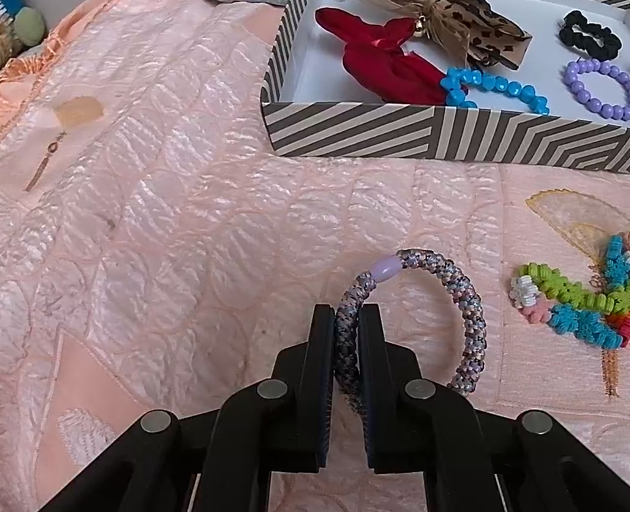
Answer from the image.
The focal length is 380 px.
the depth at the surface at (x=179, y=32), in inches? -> 11.3in
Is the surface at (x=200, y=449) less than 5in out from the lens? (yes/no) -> yes
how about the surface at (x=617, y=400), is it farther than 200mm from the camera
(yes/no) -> no
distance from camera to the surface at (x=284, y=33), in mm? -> 194mm
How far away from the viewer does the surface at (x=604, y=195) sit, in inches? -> 6.0in
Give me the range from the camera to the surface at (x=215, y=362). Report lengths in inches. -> 5.4in
